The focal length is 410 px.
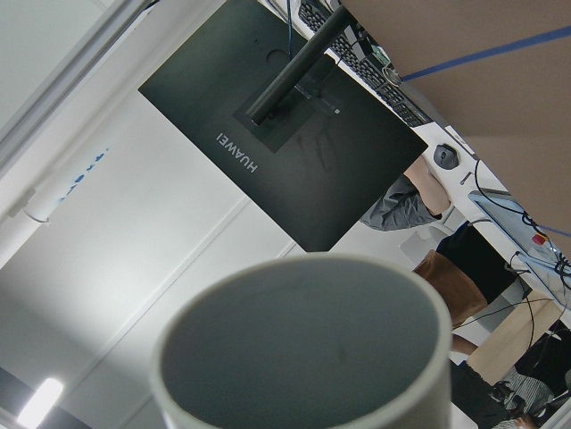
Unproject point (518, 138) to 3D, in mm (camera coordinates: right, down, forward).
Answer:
(337, -109, 598)

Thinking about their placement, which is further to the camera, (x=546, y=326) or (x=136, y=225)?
(x=136, y=225)

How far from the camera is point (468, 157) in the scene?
1081mm

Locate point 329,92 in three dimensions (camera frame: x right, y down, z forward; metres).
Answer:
(0.086, -0.240, 0.824)

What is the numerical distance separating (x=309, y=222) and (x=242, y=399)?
0.65 meters

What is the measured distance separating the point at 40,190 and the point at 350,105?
1868 millimetres

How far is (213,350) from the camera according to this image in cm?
14.8

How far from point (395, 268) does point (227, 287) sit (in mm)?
60

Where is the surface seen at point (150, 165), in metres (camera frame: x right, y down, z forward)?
(-0.838, -0.291, 2.539)

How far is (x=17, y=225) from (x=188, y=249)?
0.95 metres

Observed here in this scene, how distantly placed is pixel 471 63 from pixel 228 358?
52.6 centimetres

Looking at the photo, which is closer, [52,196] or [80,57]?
[80,57]

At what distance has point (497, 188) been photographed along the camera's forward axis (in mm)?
1093

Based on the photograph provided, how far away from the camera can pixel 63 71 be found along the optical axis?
0.61 metres

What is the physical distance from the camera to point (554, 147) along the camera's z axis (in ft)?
1.81

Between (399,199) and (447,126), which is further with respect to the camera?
(399,199)

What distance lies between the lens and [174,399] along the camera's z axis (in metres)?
0.13

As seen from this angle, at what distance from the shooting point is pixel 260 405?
0.16 metres

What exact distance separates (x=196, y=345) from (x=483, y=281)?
206.5cm

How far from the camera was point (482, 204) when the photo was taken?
1187 mm

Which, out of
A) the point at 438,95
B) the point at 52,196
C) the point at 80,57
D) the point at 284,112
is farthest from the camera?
the point at 52,196

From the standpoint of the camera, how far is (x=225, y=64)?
86.0cm

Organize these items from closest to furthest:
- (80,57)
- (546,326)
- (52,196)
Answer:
1. (80,57)
2. (546,326)
3. (52,196)
